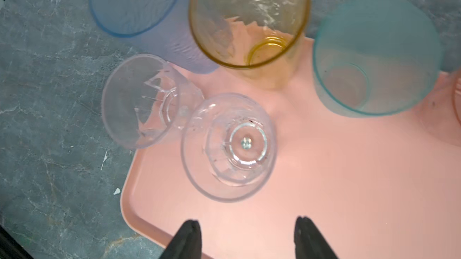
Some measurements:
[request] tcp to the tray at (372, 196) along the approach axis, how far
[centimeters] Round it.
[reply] 11
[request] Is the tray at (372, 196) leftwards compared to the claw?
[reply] No.
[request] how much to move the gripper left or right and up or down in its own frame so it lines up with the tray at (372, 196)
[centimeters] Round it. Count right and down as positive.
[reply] (13, 11)
